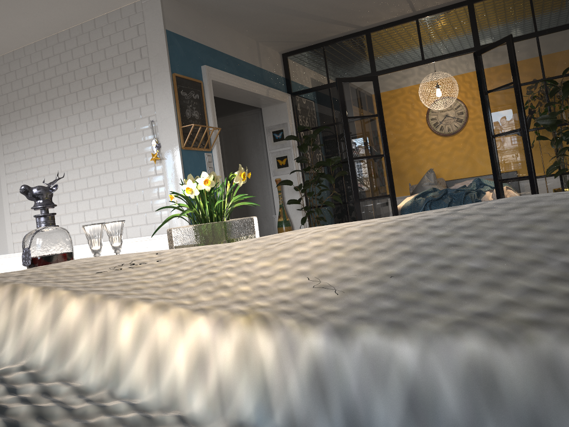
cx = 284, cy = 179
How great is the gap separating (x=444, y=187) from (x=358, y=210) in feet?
7.82

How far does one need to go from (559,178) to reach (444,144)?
3195mm

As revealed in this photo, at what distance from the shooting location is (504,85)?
5.86 metres

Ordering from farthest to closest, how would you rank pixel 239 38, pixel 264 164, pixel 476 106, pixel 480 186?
pixel 476 106, pixel 264 164, pixel 480 186, pixel 239 38

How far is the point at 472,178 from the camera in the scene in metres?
8.69

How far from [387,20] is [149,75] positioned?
3400 mm

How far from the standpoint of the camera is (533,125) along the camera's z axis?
19.6 ft

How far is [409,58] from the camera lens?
6623 millimetres

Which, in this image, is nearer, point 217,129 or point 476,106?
point 217,129

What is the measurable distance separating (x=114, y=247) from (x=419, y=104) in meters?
8.15

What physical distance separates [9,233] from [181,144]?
2.72m

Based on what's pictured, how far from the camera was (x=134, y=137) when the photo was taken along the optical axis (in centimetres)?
507

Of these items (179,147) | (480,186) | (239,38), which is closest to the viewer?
(179,147)

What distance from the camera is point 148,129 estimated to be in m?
5.00

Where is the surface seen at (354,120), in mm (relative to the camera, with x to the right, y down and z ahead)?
(948, -794, 6628)

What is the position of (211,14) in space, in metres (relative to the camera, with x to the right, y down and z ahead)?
(-0.84, -1.89, 5.64)

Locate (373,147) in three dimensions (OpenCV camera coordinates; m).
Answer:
(1.21, -0.44, 6.68)

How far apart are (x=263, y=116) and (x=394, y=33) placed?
2.22 m

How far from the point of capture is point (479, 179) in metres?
7.14

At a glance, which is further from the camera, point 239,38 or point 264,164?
point 264,164

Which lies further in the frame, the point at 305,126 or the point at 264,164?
the point at 264,164

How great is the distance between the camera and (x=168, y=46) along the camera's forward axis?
194 inches

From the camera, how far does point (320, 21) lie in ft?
20.8
